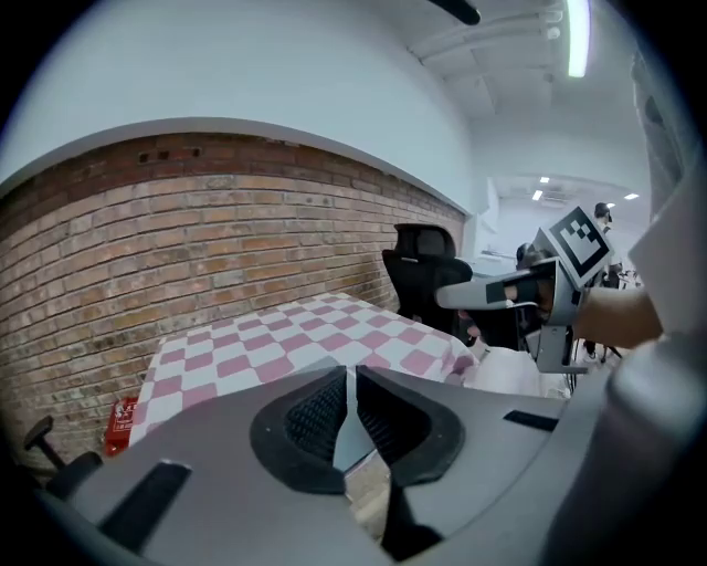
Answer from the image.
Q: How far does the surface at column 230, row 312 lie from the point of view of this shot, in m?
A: 0.55 meters.
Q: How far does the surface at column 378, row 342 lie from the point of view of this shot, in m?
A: 0.45 meters.
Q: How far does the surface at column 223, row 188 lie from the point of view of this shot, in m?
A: 0.45 meters.
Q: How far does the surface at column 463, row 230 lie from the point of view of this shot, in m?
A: 2.31 meters.
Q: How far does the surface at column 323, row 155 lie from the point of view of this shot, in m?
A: 0.65 meters.
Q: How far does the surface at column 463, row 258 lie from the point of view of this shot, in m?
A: 2.40 meters.
